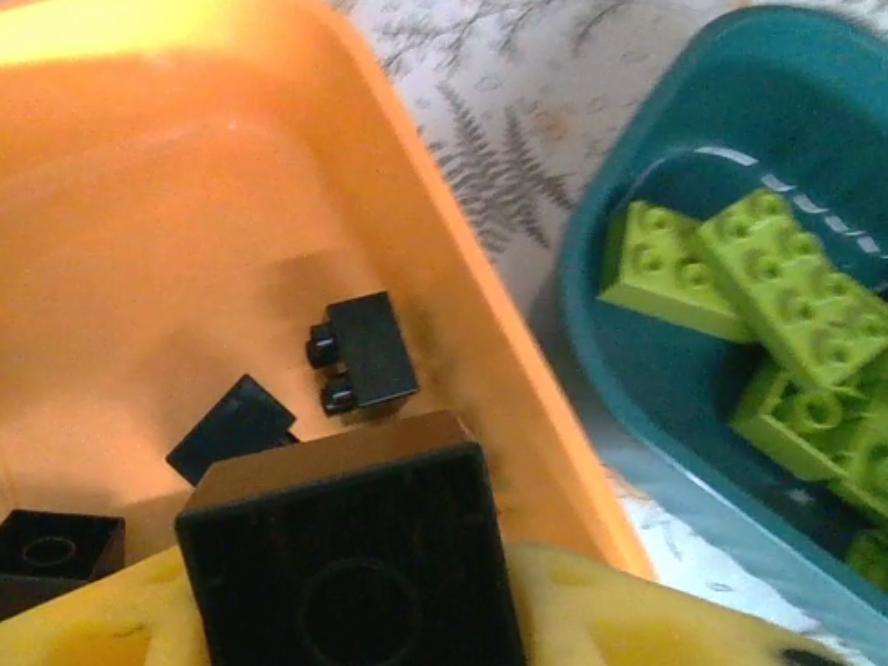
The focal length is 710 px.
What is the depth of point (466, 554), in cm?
7.0
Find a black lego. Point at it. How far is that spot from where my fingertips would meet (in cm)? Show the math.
Where the fingertips would meet: at (378, 578), depth: about 9.4 cm
Black lego: at (355, 601), depth: about 7.0 cm
Forward = object depth - fingertip depth = 7.0 - 9.4 = -2.4 cm
Right of the fingertips: about -0.3 cm
Down from the fingertips: about -0.6 cm
Total distance = sqrt(forward^2 + right^2 + down^2) = sqrt((-2.4)^2 + (-0.3)^2 + (-0.6)^2) = 2.5 cm
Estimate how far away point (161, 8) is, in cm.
20.3
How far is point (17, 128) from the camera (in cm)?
21.7
